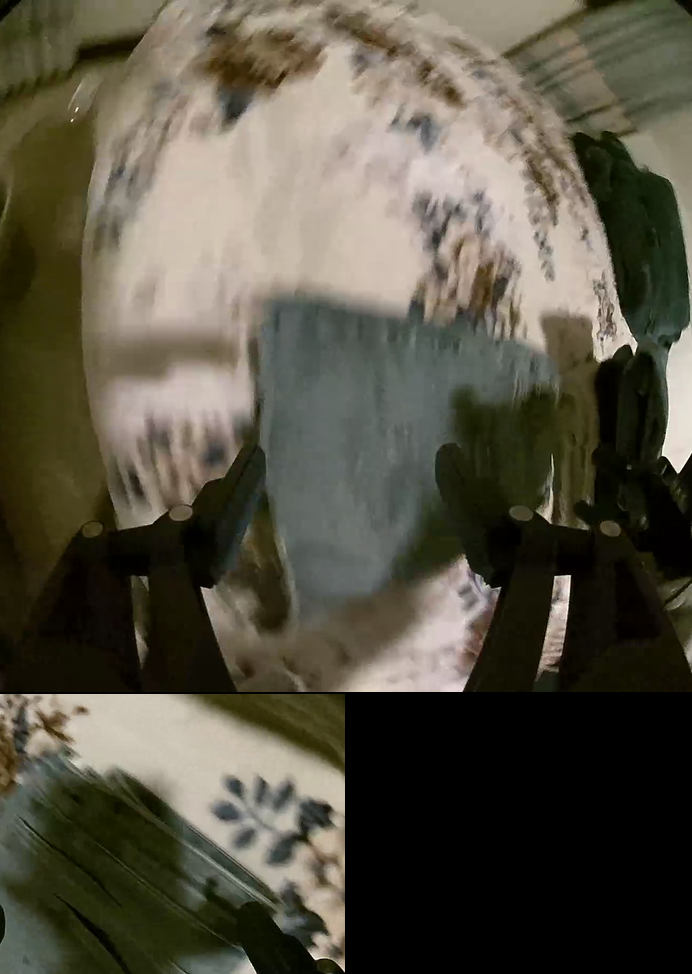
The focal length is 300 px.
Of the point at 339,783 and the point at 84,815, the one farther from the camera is the point at 84,815.
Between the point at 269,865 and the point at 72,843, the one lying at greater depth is the point at 72,843.
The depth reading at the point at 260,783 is 21.5cm.
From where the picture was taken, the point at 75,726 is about 24.7cm away.
